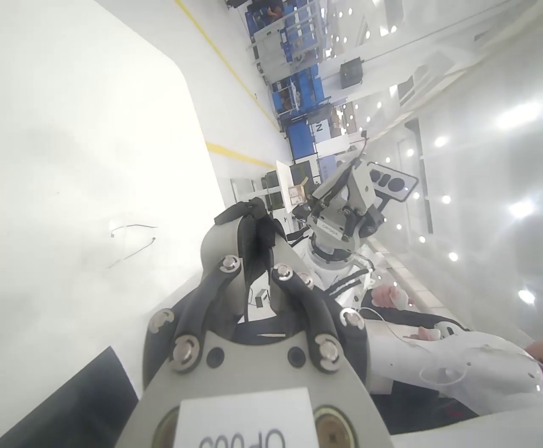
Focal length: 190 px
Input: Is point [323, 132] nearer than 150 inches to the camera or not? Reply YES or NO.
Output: NO
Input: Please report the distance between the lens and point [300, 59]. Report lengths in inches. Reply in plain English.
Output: The estimated depth of point [300, 59] from the camera is 191 inches.
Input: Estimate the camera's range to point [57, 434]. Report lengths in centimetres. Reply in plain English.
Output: From the viewpoint of this photo, point [57, 434] is 45 centimetres away.
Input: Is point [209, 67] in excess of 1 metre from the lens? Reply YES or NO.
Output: YES
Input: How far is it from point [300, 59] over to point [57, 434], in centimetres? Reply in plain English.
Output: The vector from point [300, 59] to point [57, 434] has a length of 661 centimetres.
